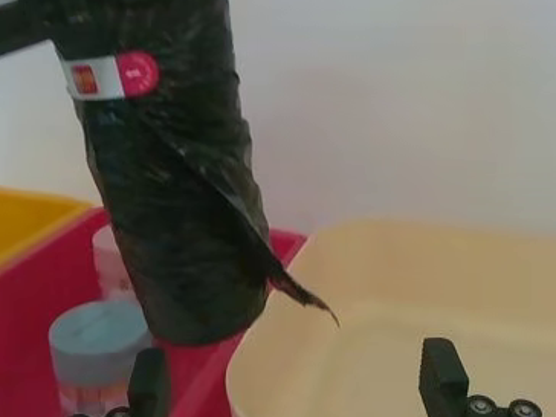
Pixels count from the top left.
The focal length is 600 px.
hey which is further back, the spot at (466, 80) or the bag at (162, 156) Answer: the spot at (466, 80)
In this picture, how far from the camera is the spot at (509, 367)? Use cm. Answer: 40.5 cm
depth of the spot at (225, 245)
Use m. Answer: 0.178 m
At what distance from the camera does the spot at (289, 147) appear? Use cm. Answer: 49.8 cm
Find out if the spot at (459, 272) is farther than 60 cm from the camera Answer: no
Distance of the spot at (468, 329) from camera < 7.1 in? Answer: no
